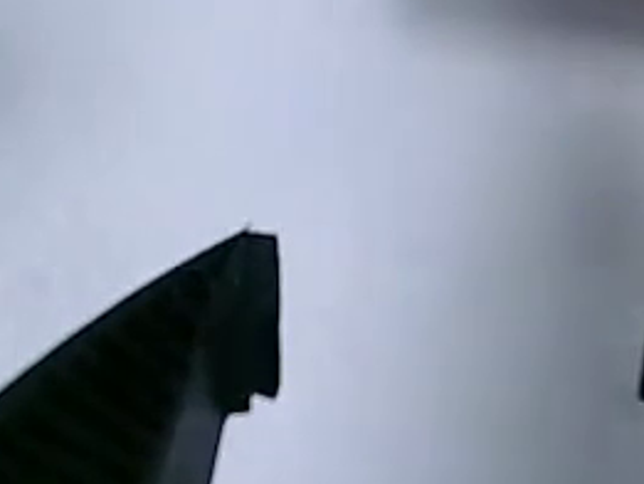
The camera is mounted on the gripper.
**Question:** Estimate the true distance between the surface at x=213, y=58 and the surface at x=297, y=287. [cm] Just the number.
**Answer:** 5.6

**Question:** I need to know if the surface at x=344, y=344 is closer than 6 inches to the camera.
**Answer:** no

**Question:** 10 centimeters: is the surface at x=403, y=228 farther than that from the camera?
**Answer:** yes

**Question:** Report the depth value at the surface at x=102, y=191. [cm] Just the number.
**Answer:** 25.2

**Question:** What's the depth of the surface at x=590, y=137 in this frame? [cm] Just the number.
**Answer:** 25.6

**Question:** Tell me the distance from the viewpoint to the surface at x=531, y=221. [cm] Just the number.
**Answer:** 25.4

